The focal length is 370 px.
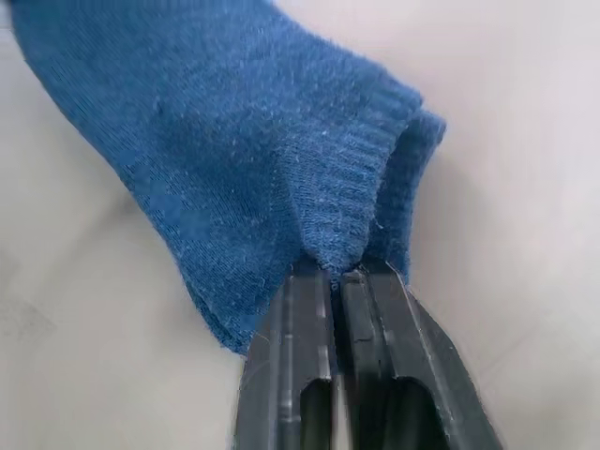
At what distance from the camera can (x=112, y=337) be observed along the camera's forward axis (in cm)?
11.6

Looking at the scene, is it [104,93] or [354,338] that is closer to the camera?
[354,338]

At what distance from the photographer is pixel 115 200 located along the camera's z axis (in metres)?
0.127

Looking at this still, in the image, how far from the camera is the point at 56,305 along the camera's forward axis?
0.120 meters

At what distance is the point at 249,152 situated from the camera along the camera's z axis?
0.097 meters

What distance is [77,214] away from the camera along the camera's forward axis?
4.99 inches

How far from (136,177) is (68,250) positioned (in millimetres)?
42

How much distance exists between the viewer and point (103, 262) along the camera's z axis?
12.2 centimetres

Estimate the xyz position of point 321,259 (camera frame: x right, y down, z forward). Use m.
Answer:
(0.006, 0.008, 0.082)

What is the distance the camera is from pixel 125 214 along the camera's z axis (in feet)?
0.410

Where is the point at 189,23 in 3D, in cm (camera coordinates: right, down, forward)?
(-3.2, -6.2, 11.1)

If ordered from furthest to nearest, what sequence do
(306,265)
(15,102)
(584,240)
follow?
(15,102) > (584,240) > (306,265)

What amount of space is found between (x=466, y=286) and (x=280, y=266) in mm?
53

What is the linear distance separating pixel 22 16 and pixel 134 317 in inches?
4.18

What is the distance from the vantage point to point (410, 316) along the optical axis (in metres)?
0.066

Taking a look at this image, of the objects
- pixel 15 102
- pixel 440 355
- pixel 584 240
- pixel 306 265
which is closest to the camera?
pixel 440 355

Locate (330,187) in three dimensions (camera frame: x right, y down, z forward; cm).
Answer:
(0.8, -0.9, 8.8)

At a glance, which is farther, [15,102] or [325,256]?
[15,102]

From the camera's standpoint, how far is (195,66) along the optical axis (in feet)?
0.352

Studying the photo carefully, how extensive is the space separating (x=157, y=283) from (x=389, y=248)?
0.073 m

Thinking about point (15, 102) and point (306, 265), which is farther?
point (15, 102)

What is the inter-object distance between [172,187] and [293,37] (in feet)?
0.180

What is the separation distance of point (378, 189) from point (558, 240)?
59 mm
